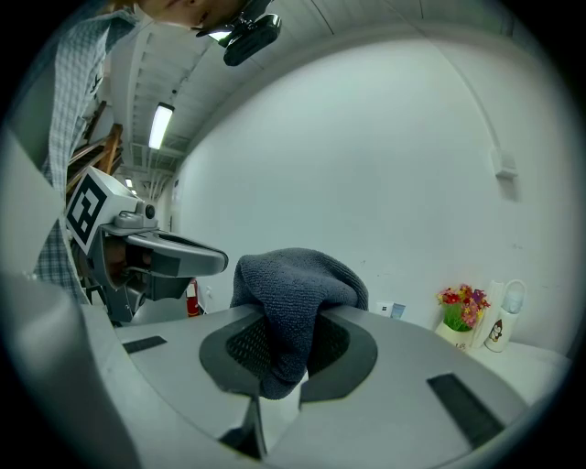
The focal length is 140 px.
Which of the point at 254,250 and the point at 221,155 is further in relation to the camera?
the point at 221,155

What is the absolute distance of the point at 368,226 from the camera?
43.9 cm

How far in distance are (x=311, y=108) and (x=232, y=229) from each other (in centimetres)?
86.1

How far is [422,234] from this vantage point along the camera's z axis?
0.340 meters

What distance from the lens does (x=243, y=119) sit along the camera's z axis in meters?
0.916

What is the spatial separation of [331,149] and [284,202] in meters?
0.317

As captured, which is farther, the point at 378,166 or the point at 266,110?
the point at 266,110

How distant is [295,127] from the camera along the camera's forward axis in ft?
2.043

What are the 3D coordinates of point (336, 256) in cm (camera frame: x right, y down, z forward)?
(16.0, 9.3, 49.7)

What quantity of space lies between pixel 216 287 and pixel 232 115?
1.597m

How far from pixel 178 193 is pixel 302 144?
247.9 cm

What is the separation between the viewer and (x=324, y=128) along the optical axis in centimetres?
53.5

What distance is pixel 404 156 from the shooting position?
1.207 feet

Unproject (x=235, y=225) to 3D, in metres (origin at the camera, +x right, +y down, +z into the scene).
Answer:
(-0.376, -0.040, 0.858)

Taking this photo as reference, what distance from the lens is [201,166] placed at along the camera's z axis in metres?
1.321

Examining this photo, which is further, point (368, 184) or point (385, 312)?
point (368, 184)

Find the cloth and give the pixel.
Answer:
(294,284)

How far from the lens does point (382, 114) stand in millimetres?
396
